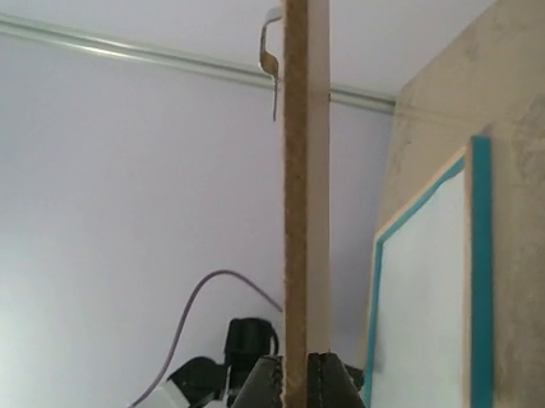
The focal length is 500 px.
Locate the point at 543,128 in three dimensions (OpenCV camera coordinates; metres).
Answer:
(0.227, -0.064, 0.407)

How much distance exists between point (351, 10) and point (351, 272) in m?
0.473

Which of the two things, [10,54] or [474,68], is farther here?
[10,54]

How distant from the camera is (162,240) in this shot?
910 millimetres

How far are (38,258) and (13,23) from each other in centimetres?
41.1

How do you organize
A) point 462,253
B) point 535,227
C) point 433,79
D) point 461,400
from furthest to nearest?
point 433,79
point 462,253
point 461,400
point 535,227

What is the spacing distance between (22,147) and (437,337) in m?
0.761

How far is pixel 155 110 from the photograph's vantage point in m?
0.922

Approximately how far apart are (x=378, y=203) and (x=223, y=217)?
0.950ft

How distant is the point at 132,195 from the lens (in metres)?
0.911

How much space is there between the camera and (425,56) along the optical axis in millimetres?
736

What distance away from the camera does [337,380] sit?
78 millimetres

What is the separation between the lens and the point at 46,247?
0.893 meters

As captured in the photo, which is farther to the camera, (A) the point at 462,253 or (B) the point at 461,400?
(A) the point at 462,253

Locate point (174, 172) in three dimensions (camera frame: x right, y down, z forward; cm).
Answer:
(-17.7, -5.7, 91.9)

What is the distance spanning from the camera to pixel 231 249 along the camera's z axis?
0.919 m

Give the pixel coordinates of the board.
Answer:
[305, 160]

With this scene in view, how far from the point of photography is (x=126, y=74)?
921mm
